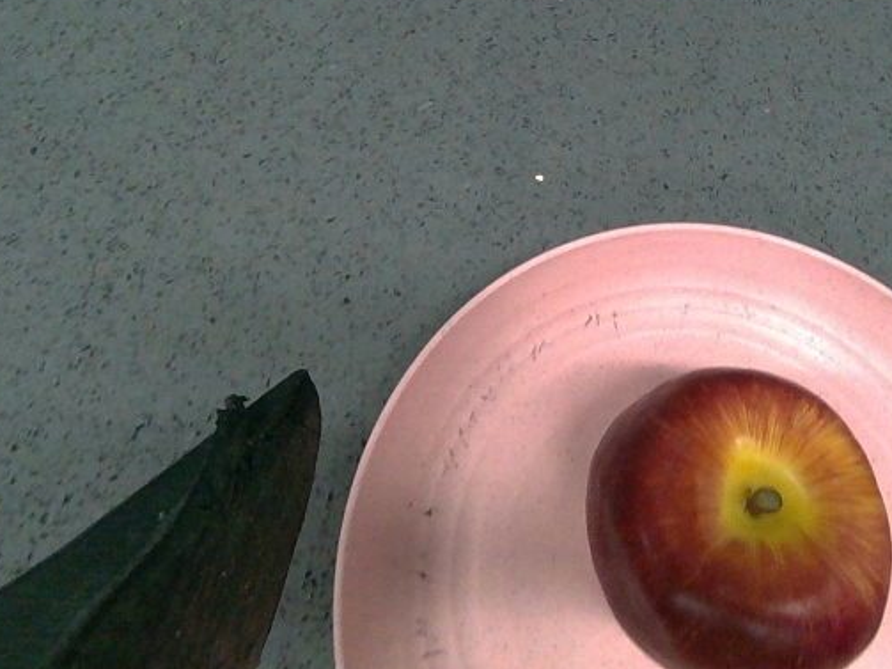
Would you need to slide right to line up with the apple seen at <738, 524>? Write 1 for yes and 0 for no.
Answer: 1
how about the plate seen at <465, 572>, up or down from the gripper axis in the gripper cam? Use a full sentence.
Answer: As shown by the wrist cam, the gripper reaches the plate seen at <465, 572> in aim by moving down.
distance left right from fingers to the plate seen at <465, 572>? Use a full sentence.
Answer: With respect to the gripper tips, the lateral displacement of the plate seen at <465, 572> is 0.033 m left.
